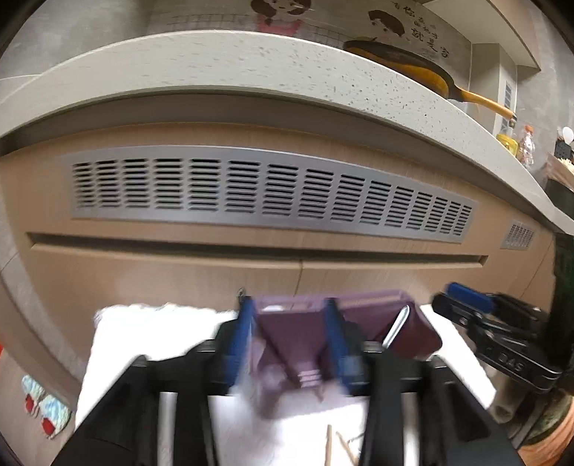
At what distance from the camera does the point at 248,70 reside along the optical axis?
5.68 inches

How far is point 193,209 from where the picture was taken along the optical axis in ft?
0.720

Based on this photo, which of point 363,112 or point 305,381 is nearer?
point 363,112

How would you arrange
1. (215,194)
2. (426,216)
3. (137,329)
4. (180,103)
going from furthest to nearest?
1. (426,216)
2. (137,329)
3. (215,194)
4. (180,103)

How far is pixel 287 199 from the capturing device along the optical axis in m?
0.231

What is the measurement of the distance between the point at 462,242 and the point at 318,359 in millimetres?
316

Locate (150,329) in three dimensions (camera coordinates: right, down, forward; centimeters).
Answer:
(-18.0, 12.5, 24.2)

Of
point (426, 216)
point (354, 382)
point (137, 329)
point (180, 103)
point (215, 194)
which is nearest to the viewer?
point (354, 382)

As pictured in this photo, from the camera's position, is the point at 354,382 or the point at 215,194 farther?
the point at 215,194

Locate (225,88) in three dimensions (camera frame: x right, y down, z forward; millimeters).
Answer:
(-50, -117, 153)

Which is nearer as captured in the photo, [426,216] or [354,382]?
[354,382]

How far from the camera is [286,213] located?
23.9cm

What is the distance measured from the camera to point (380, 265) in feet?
1.015

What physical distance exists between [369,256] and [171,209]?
0.258 metres

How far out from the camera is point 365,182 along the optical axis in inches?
9.26

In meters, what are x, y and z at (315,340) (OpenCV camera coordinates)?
(0.029, 0.111, 0.217)

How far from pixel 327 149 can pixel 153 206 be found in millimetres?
187

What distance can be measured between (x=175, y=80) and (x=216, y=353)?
190 millimetres

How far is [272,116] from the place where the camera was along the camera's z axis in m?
0.189

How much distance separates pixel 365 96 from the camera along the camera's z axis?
16.7 centimetres

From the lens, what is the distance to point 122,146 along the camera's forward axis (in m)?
0.171

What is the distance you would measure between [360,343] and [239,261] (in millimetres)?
208

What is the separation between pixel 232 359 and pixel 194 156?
0.182 metres
